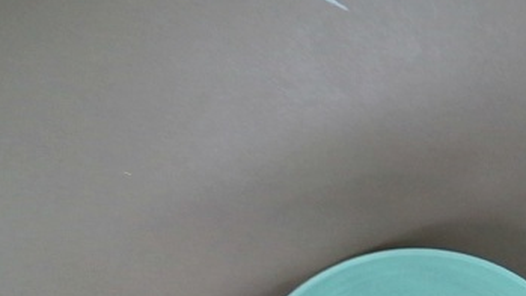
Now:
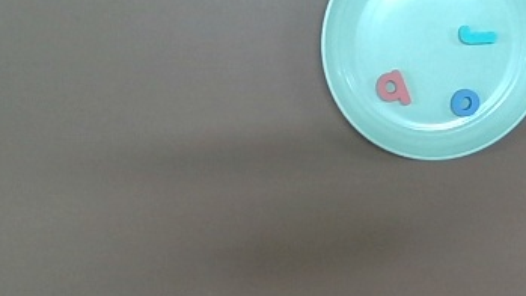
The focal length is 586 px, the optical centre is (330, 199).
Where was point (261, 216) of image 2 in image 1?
out of view
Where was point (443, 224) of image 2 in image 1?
out of view
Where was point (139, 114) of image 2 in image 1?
out of view
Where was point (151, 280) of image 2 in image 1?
out of view
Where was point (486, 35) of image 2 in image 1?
out of view
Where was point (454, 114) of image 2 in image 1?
out of view
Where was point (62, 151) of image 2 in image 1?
out of view
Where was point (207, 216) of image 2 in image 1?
out of view
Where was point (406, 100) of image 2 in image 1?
out of view
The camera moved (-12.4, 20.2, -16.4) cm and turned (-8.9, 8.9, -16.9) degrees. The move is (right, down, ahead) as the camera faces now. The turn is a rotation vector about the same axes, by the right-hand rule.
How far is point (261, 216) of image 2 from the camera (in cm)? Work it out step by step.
In image 1: out of view, so can't triangulate
Depth by eye ~ 56.0 cm
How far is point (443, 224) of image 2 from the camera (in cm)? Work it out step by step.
In image 1: out of view, so can't triangulate
Depth by eye ~ 56.8 cm
